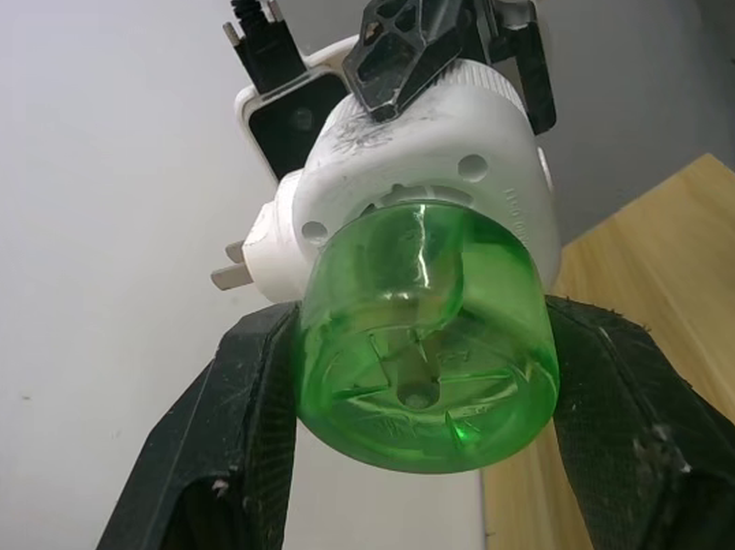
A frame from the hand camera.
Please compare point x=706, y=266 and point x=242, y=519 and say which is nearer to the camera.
point x=242, y=519
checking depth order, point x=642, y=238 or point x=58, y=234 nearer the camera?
point x=58, y=234
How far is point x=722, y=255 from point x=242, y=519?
0.466 m
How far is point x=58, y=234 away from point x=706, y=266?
0.456 m
